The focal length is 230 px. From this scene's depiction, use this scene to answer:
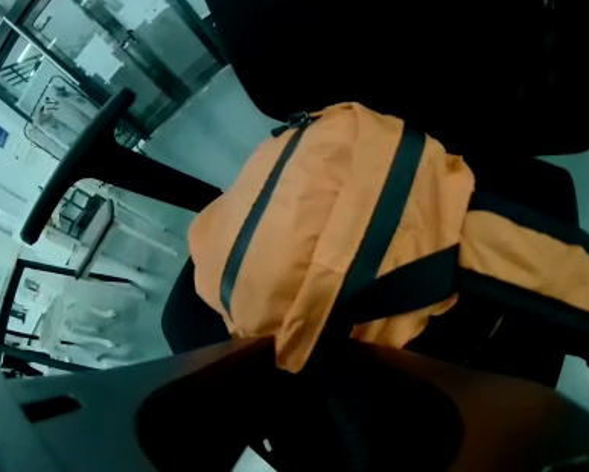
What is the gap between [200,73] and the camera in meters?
2.579

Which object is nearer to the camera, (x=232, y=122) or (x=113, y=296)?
(x=113, y=296)

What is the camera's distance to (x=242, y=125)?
162.7 cm

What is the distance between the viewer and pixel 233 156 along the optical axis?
1.502 meters

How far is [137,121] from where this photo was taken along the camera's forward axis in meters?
2.662

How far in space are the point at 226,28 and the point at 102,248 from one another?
1070mm

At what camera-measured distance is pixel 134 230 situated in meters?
0.993

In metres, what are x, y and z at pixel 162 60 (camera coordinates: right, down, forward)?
(-1.719, -2.233, 2.251)

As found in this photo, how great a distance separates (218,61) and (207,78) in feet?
0.896

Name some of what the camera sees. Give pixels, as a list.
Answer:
- bag (329,218)

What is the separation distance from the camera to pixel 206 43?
2.313m

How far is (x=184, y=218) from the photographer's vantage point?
1.350 metres

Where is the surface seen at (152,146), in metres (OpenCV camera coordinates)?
(-1.842, -1.135, 2.587)

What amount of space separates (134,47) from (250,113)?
214.7 cm

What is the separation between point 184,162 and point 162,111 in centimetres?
165.5

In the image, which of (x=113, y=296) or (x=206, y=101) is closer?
(x=113, y=296)

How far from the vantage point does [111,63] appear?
6.520 ft
